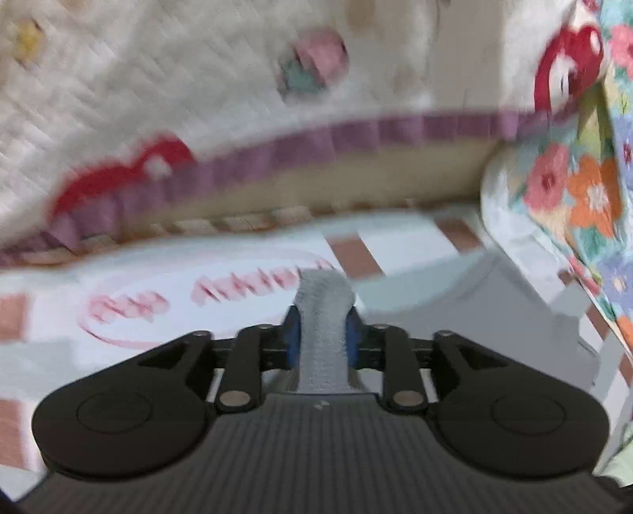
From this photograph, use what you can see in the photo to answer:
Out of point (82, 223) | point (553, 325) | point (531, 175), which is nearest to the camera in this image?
point (82, 223)

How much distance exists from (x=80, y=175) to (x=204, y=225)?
0.520ft

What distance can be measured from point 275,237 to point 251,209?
0.045 meters

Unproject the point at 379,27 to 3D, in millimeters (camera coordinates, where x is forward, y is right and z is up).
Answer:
(233, 59, 217)

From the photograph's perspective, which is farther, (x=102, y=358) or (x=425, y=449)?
(x=102, y=358)

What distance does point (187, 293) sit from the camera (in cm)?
26.4

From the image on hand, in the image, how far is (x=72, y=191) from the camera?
8.57 inches

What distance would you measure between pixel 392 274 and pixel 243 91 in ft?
0.817

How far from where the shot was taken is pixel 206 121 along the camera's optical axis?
244 millimetres

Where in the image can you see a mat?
[59,348]

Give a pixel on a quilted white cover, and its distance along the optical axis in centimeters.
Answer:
(158, 79), 19.6 centimeters

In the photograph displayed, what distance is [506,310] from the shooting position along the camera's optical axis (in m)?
0.321

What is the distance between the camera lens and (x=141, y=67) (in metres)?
0.181

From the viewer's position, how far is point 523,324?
0.308 meters

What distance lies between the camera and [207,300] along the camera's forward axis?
0.864 feet

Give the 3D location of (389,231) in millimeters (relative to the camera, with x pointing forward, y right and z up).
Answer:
(387, 91, 18)

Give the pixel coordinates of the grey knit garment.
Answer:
[323,316]

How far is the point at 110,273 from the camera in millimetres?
256

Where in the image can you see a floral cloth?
(586,189)

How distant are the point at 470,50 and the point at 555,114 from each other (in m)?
0.214

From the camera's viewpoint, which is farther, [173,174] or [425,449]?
[173,174]
